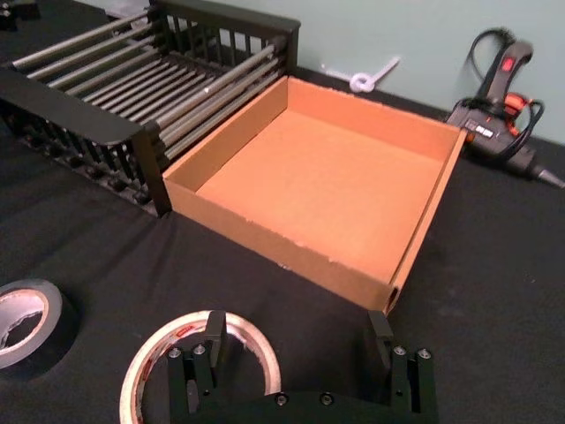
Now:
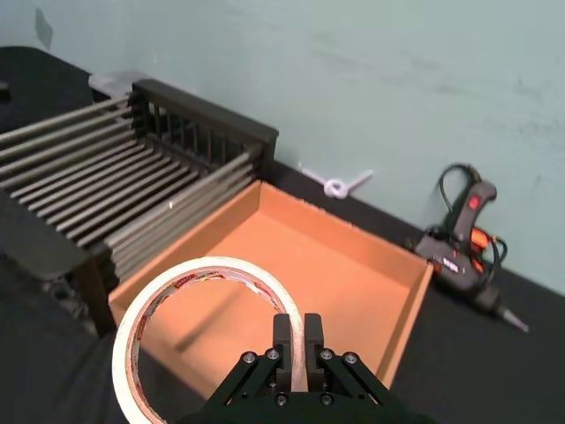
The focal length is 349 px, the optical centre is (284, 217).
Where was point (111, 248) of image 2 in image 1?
[160, 126]
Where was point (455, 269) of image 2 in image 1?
[489, 135]
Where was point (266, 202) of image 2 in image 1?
[294, 97]
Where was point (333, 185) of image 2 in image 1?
[358, 79]
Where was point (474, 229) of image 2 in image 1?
[508, 93]
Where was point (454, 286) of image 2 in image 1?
[487, 151]
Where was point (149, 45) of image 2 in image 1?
out of view
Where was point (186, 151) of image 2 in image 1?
[210, 63]
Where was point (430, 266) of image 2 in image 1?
[463, 132]
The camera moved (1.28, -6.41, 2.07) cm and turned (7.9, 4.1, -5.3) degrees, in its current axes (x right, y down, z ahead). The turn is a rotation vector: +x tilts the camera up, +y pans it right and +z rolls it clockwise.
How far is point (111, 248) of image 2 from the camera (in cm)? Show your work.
In image 1: (160, 126)
Lens distortion: small
Without the rotation = (160, 126) rotated by (-7.9, -4.1, 5.3) degrees = (142, 162)
Disparity in y = 162 - 248 = -86 px
Pixels from centre = 162 - 217 = -55 px
Depth = (focal length * move down - pixels from centre * move ahead) / disparity = (349 * (-6.41) - (-55) * 2.07) / (-86) = (-2237.09 - (-113.85)) / (-86) = -2123.24 / (-86) = 24.7 cm
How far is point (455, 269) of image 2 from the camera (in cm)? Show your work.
In image 1: (489, 135)
Lens distortion: small
Without the rotation = (489, 135) rotated by (-7.9, -4.1, 5.3) degrees = (457, 203)
Disparity in y = 203 - 269 = -66 px
Pixels from centre = 203 - 217 = -14 px
Depth = (focal length * move down - pixels from centre * move ahead) / disparity = (349 * (-6.41) - (-14) * 2.07) / (-66) = (-2237.09 - (-28.98)) / (-66) = -2208.11 / (-66) = 33.5 cm
